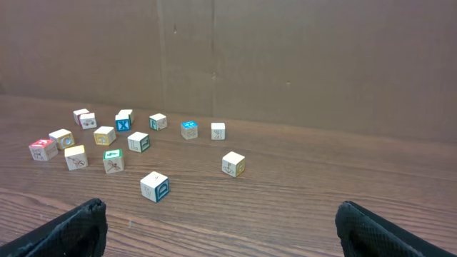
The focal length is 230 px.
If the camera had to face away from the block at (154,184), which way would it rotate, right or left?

Right.

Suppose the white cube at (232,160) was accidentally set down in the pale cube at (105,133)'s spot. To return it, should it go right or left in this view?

Right.

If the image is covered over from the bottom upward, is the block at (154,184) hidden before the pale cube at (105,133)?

Yes.

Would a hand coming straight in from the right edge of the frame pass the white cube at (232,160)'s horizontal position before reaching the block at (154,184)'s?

Yes.

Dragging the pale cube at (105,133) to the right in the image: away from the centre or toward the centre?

Toward the centre.

